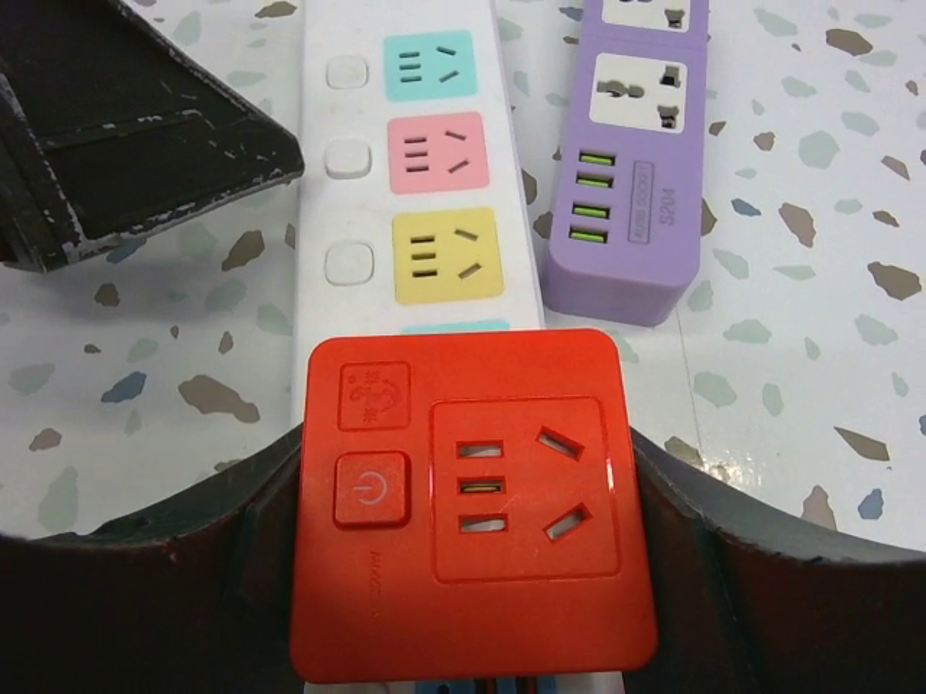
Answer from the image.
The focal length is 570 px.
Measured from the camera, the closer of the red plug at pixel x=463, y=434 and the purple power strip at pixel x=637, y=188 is the red plug.
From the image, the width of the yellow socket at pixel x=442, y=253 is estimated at 3 cm.
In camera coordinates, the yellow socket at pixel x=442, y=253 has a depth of 17 cm.
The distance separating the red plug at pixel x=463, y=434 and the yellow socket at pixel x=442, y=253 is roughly 8 cm.
